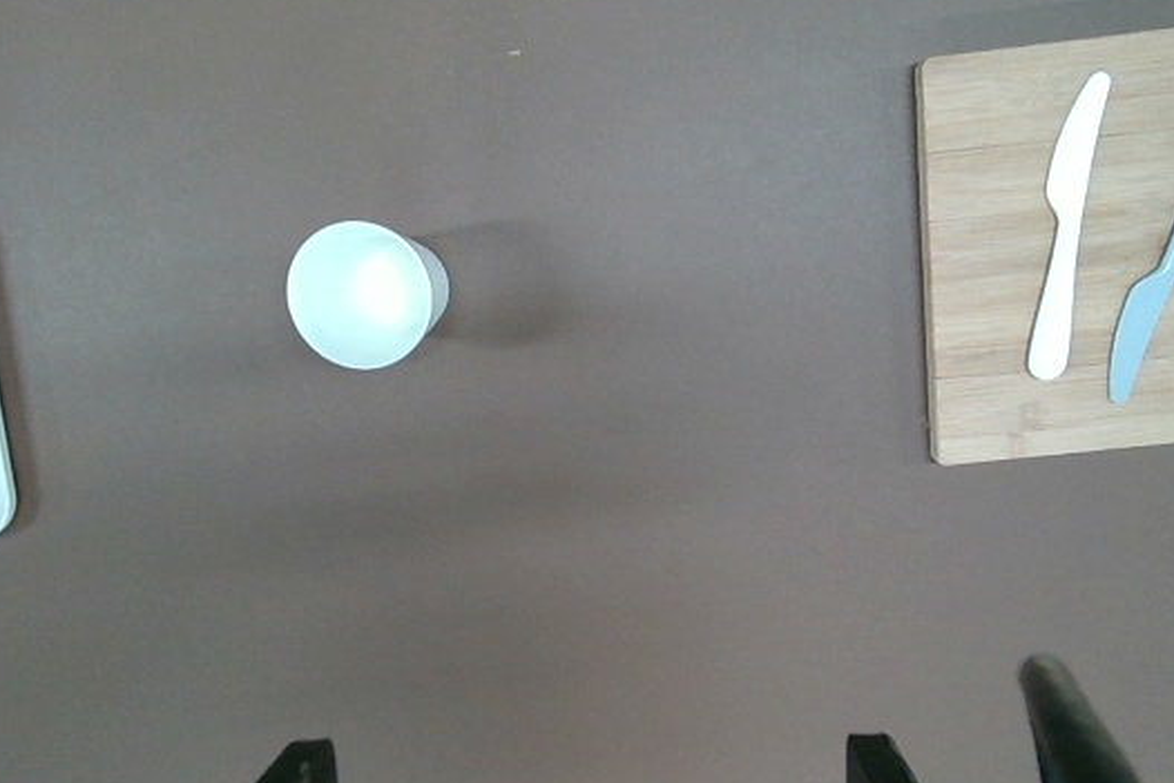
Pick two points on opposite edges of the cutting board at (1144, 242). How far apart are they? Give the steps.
True span ~ 23.6 cm
Edges: (1124, 37), (1164, 441)
Apparent span = sqrt((1164 - 1124)**2 + (441 - 37)**2) = 406 px
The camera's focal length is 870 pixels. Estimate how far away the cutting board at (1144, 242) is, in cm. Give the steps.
Distance from the camera = focal length * true span / apparent span = 870 * 23.6 / 406 = 50.6 cm
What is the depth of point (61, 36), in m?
0.497
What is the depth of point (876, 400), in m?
0.533
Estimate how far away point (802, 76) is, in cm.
49.3
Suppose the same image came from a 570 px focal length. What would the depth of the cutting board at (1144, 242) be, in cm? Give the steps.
Distance from the camera = focal length * true span / apparent span = 570 * 23.6 / 406 = 33.1 cm
